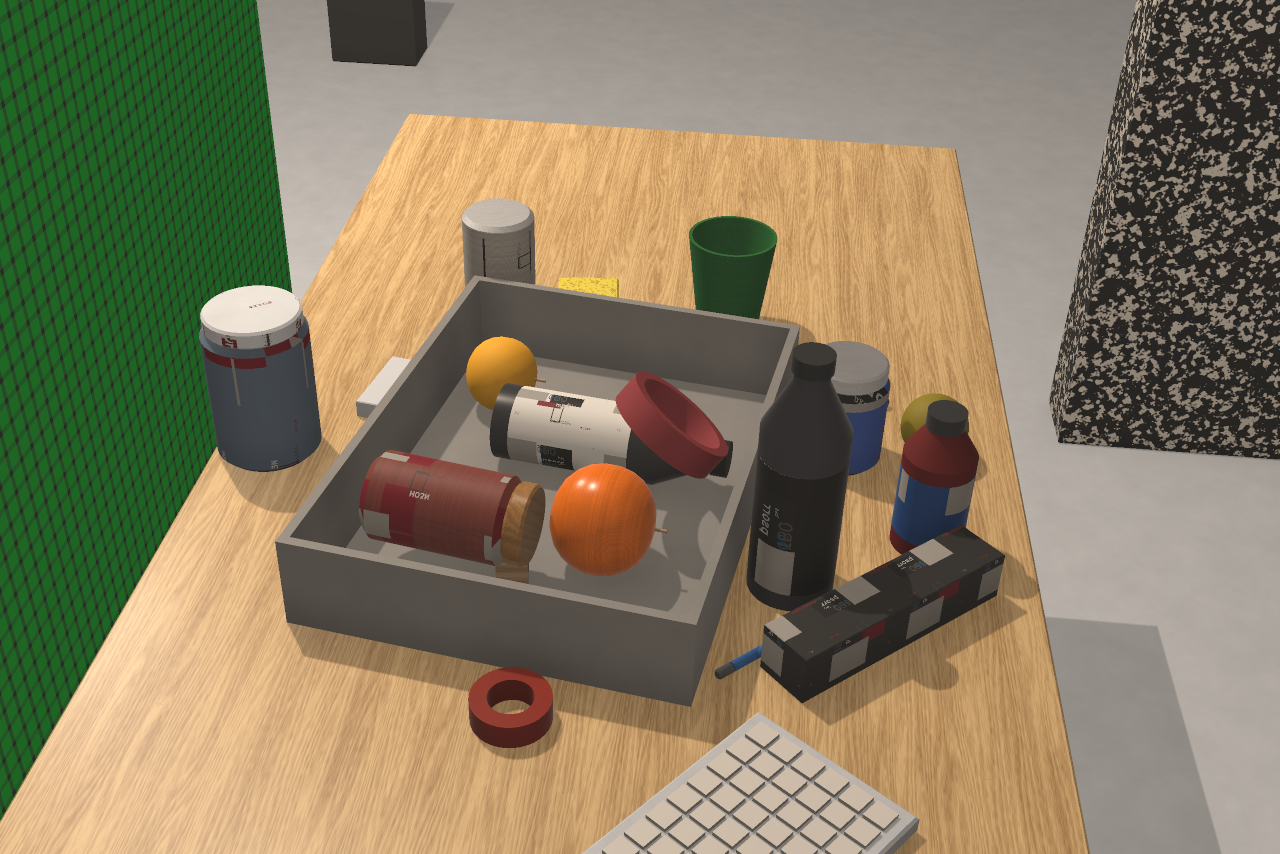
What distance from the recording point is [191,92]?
5.254 feet

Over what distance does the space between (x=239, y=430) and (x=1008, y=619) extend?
2.024 feet

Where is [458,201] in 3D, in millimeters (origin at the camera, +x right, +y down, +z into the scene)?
(-201, -250, 1636)

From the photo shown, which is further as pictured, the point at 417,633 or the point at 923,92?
the point at 923,92

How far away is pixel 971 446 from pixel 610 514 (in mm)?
276

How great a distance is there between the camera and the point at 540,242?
156.1 cm

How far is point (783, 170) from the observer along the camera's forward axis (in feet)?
5.66

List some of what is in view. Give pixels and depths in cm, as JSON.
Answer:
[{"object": "jar", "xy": [260, 378], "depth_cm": 115.9}]

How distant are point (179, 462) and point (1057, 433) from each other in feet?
5.11

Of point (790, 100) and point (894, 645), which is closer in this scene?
point (894, 645)

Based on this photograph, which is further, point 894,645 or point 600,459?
point 600,459

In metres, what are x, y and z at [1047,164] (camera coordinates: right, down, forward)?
(0.976, -0.629, 3.543)

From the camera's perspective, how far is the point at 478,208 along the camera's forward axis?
1352mm

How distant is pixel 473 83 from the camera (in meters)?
3.87

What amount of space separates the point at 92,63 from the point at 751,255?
0.63 metres

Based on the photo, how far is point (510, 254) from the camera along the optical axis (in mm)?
1336

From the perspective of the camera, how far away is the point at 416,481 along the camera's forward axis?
1057 mm

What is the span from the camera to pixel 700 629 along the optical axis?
0.99 meters
